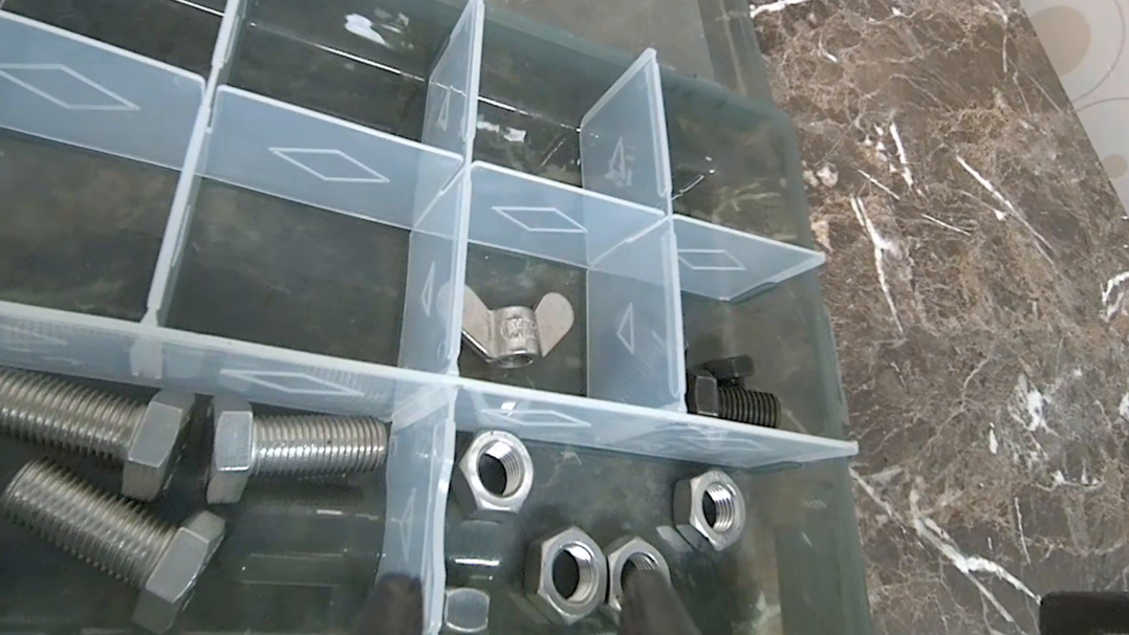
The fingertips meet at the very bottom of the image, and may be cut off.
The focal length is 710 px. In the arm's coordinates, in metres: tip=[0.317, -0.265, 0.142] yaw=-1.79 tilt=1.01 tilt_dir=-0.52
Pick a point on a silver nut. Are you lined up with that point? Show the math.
Silver nut: pixel (564, 563)
Where the gripper would land if lowered straight down: (308, 616)
Gap right in the picture ≈ 0.081 m
Gap up in the picture ≈ 0.014 m
Picture right, in the arm's axes = (cos(yaw), sin(yaw)) = (cos(-1.79), sin(-1.79)) = (-0.217, -0.976)
Picture up, in the arm's axes = (-sin(yaw), cos(yaw)) = (0.976, -0.217)
Move = gap right × picture right + gap up × picture up = 0.081 × (-0.217, -0.976) + 0.014 × (0.976, -0.217) = (-0.004, -0.082) m
Target = tip + move = (0.317, -0.265) + (-0.004, -0.082) = (0.313, -0.347) m
Length of the move = √((-0.004)² + (-0.082)²) = 0.082 m
Lined up (within 0.02 m)? 0.082 ≥ 0.02, so no
